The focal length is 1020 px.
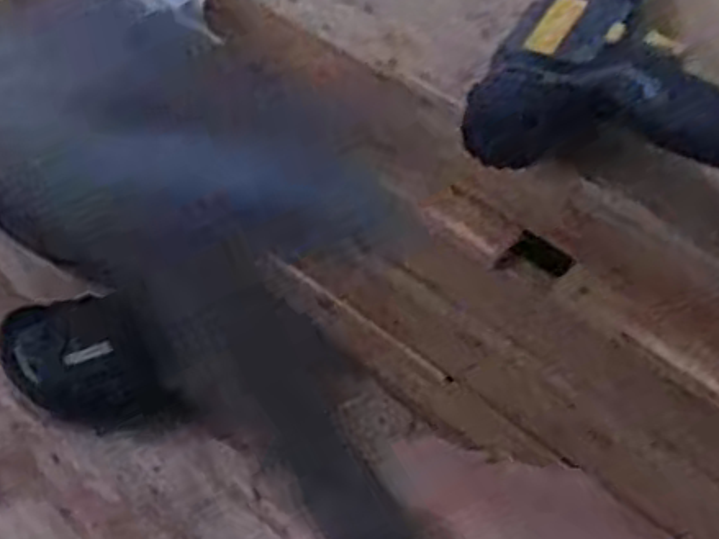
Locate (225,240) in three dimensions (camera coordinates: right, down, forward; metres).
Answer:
(-0.108, -0.023, 0.813)

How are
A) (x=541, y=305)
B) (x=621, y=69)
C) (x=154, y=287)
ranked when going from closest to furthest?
1. (x=621, y=69)
2. (x=541, y=305)
3. (x=154, y=287)

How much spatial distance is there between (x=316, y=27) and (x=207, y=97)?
0.118m

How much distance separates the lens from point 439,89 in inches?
25.78

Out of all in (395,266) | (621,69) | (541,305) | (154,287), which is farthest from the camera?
(154,287)

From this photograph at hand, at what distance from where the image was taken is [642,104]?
1.996 ft

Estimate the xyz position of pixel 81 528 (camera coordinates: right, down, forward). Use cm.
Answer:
(-21.8, 20.3, 76.3)

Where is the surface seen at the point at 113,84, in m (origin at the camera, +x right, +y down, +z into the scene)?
(-0.193, -0.144, 0.795)

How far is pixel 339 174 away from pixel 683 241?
0.228m

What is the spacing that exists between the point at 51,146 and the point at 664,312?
493 millimetres

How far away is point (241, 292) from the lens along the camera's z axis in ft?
2.715

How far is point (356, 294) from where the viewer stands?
2.544ft

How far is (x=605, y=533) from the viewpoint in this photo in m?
0.745

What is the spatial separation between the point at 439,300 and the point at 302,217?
12.1cm

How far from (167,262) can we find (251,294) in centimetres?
7.8

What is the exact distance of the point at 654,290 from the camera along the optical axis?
2.070 ft

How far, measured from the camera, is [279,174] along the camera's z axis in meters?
0.758

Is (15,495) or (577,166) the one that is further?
(15,495)

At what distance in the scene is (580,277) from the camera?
64.9 centimetres

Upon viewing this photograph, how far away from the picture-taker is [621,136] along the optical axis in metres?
0.619

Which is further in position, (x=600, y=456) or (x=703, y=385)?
(x=600, y=456)

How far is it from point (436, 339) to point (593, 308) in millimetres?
132
